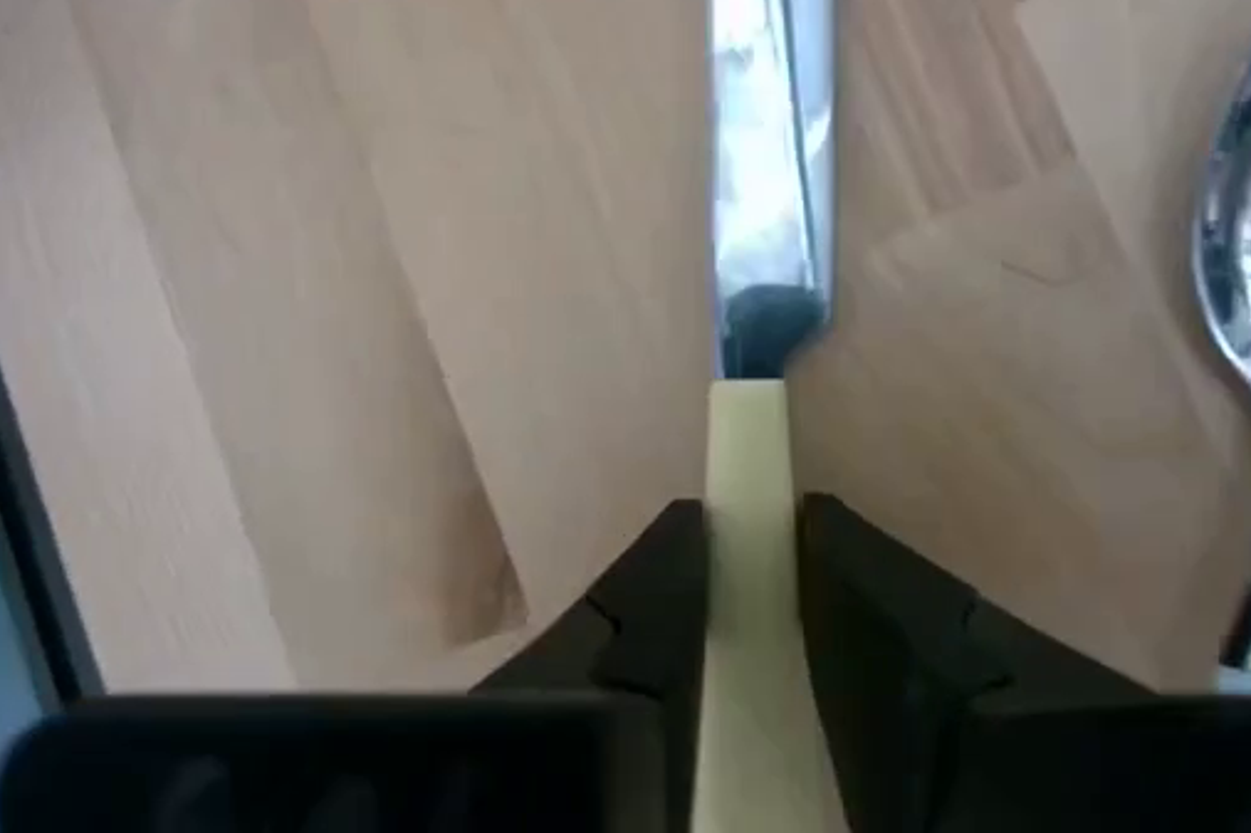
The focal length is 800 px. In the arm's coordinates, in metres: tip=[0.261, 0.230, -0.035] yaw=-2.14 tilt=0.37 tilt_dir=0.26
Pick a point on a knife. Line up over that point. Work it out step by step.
Knife: at (760, 779)
Going straight down, the gripper lands at: (748, 526)
Error right in the image ≈ 0.006 m
Error up in the image ≈ -0.021 m
Image right, in the arm's axes = (cos(yaw), sin(yaw)) = (cos(-2.14), sin(-2.14)) = (-0.539, -0.842)
Image up, in the arm's axes = (-sin(yaw), cos(yaw)) = (0.842, -0.539)
Move = error right · image right + error up · image up = 0.006 · (-0.539, -0.842) + (-0.021) · (0.842, -0.539) = (-0.021, 0.006) m
Goal = tip + move = (0.261, 0.230) + (-0.021, 0.006) = (0.240, 0.236) m
Distance to move = √((-0.021)² + 0.006²) = 0.022 m
Lined up before the move (within 0.02 m)? 0.022 ≥ 0.02, so no
